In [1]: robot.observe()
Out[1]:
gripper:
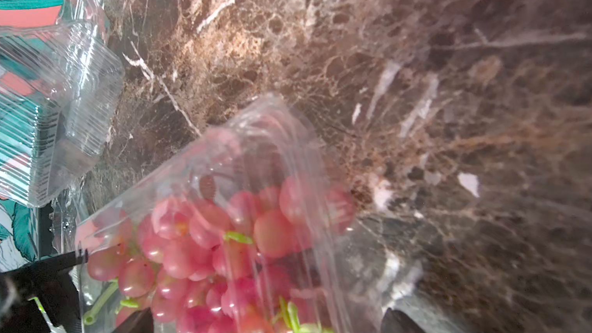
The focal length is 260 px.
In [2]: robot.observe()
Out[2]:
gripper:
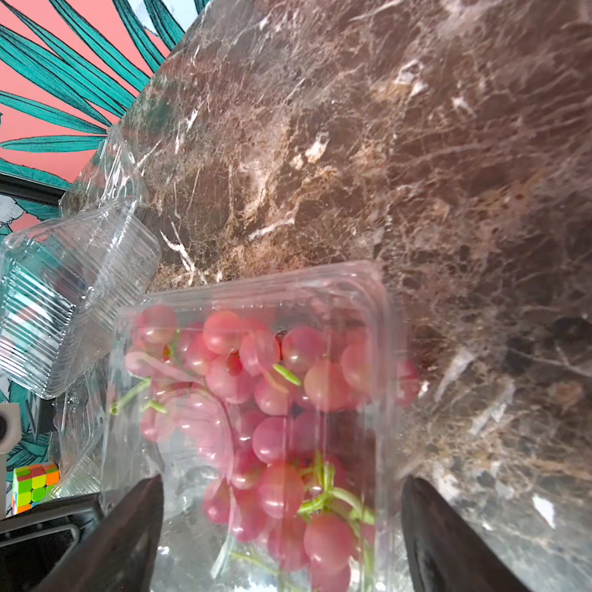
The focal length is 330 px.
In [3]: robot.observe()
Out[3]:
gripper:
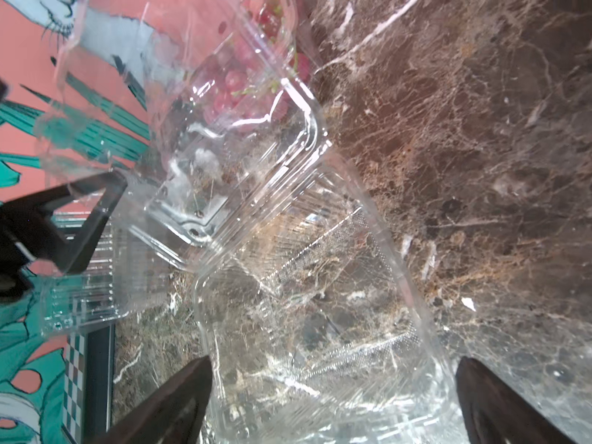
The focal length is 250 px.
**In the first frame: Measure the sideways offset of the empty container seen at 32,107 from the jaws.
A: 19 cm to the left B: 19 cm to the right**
A

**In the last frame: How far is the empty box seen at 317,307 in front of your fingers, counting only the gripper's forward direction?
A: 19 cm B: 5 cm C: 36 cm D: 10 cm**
D

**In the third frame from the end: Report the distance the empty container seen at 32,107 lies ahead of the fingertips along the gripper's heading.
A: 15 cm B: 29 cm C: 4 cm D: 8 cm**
A

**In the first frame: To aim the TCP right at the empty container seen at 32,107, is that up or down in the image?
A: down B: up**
B

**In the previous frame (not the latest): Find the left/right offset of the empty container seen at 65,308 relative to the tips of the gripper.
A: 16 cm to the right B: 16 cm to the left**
B

